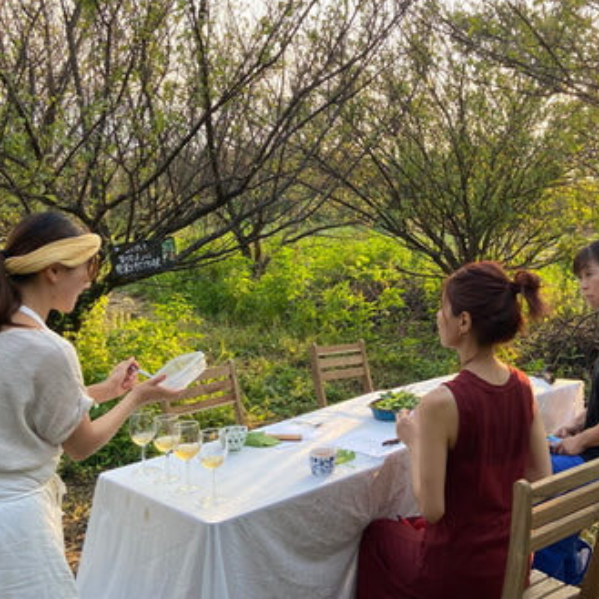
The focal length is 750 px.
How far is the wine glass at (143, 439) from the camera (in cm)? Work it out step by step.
Endpoints: (155, 414), (141, 472)
Actual size ≈ 21.7 cm
Size in pixels = √((155 − 141)² + (472 − 414)²) = 60 px
Depth = focal length × actual size ÷ size in pixels = 750 × 21.7 ÷ 60 = 271.2 cm
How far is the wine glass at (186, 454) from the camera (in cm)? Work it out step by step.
Endpoints: (187, 420), (187, 491)
Actual size ≈ 26.0 cm
Size in pixels = 491 − 420 = 71 px
Depth = focal length × actual size ÷ size in pixels = 750 × 26.0 ÷ 71 = 274.6 cm
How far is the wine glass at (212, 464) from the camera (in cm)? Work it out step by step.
Endpoints: (214, 428), (209, 505)
Actual size ≈ 28.8 cm
Size in pixels = √((214 − 209)² + (505 − 428)²) = 77 px
Depth = focal length × actual size ÷ size in pixels = 750 × 28.8 ÷ 77 = 280.5 cm
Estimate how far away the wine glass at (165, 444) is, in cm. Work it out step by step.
Endpoints: (171, 415), (164, 480)
Actual size ≈ 24.0 cm
Size in pixels = √((171 − 164)² + (480 − 415)²) = 65 px
Depth = focal length × actual size ÷ size in pixels = 750 × 24.0 ÷ 65 = 276.9 cm
